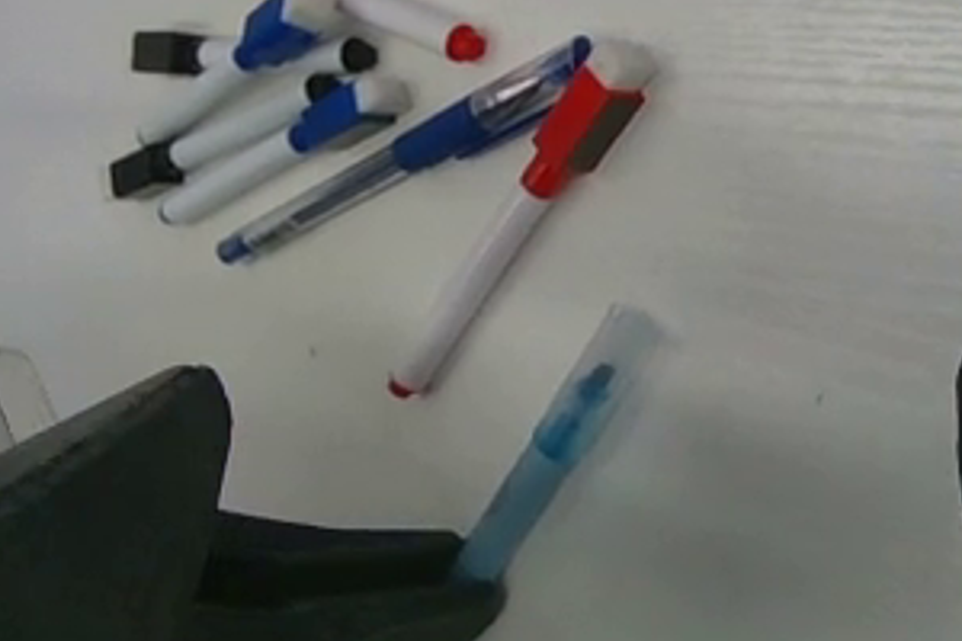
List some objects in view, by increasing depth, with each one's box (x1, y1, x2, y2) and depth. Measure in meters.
red whiteboard marker: [388, 42, 657, 397], 0.275 m
blue translucent pen: [218, 35, 590, 263], 0.299 m

